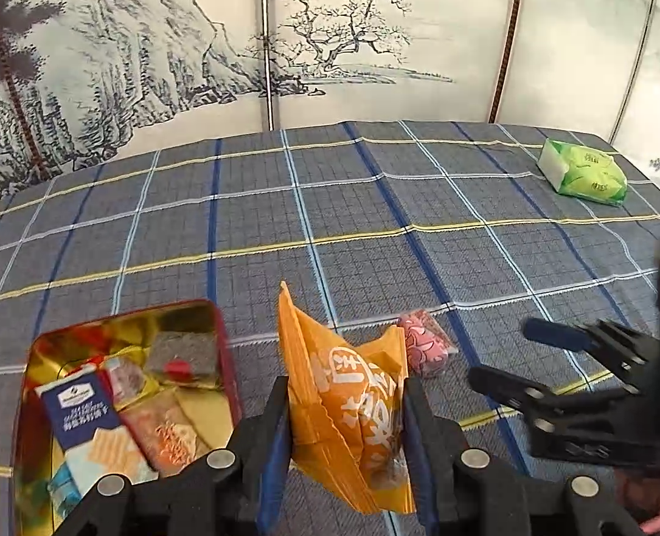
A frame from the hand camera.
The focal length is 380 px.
### What's the camera's distance to the blue cracker pack @ (78, 409)?
A. 67 mm B. 120 mm C. 216 mm
C

### The plaid tablecloth @ (291, 209) and the painted folding screen @ (230, 20): distance?
A. 59 mm B. 410 mm C. 113 mm D. 215 mm
B

### depth check: the spot at pixel (410, 75) beyond the green pack @ (586, 175)?
A. No B. Yes
B

### I need to know which is nearer the camera, the painted folding screen @ (230, 20) or the red toffee tin @ (224, 361).
A. the red toffee tin B. the painted folding screen
A

### Is the gap between the camera and the pink snack packet @ (428, 343) smaller than 350 mm?
A. Yes B. No
A

### What's the depth to the orange snack packet @ (346, 385)?
A. 108 mm B. 73 mm
A

### What's the 3D distance the green pack @ (586, 175) to the blue cracker pack @ (78, 409)?
A. 661 mm B. 964 mm
A

### Which one is more distant from the lens: the plaid tablecloth @ (291, 209) or the spot at pixel (622, 100)?
A. the plaid tablecloth @ (291, 209) B. the spot at pixel (622, 100)
B

